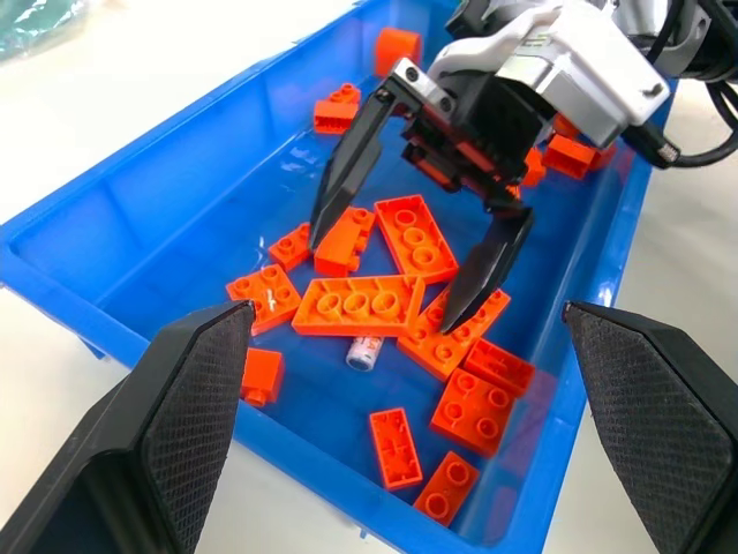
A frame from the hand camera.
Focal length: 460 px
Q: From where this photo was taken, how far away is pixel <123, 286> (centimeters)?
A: The camera sees pixel <123, 286> at a depth of 23.1 cm.
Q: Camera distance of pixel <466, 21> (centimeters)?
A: In this image, the depth of pixel <466, 21> is roughly 20.5 cm.
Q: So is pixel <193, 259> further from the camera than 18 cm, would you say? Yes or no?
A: Yes.
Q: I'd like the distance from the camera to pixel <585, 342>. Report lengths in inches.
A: Pixel <585, 342> has a depth from the camera of 3.7 in.
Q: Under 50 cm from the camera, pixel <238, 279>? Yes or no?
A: Yes.
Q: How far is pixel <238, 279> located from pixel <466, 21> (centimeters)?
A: Measured in 3D, the distance from pixel <238, 279> to pixel <466, 21> is 16.2 cm.
